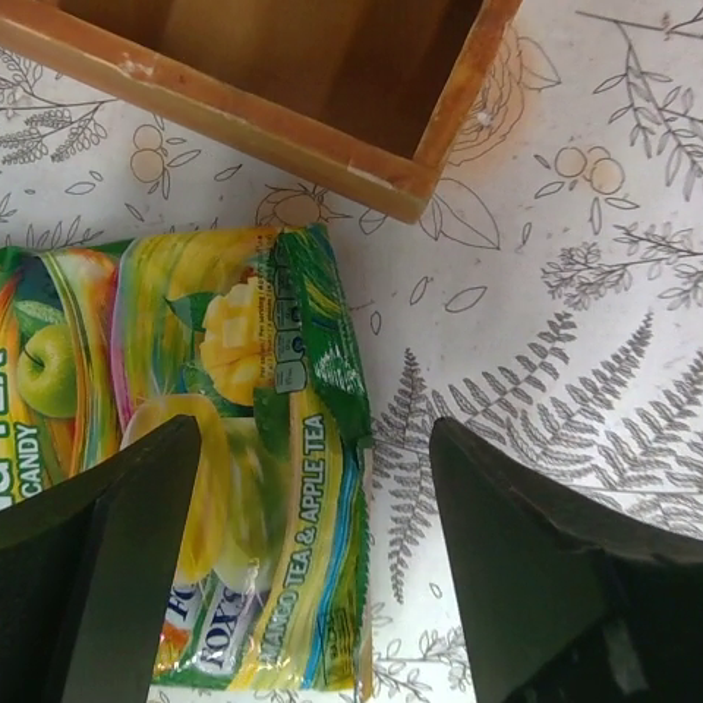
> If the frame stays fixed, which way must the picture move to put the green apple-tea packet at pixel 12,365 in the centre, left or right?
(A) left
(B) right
(B) right
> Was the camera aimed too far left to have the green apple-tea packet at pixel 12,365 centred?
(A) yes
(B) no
(B) no
